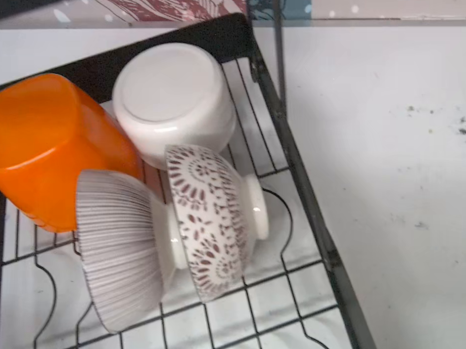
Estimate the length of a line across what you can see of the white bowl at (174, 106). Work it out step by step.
Physical span ≈ 9.8 cm
Edges: (117, 121), (226, 85)
Apparent span = √((226 − 117)² + (121 − 85)²) = 115 px
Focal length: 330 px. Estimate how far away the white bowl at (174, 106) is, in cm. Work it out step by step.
Distance from the camera = focal length × physical span / apparent span = 330 × 9.8 / 115 = 28.1 cm
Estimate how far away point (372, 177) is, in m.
0.326
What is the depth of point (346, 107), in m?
0.361
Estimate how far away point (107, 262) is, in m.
0.203
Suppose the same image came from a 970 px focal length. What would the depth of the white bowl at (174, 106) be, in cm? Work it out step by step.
Distance from the camera = focal length × physical span / apparent span = 970 × 9.8 / 115 = 82.7 cm
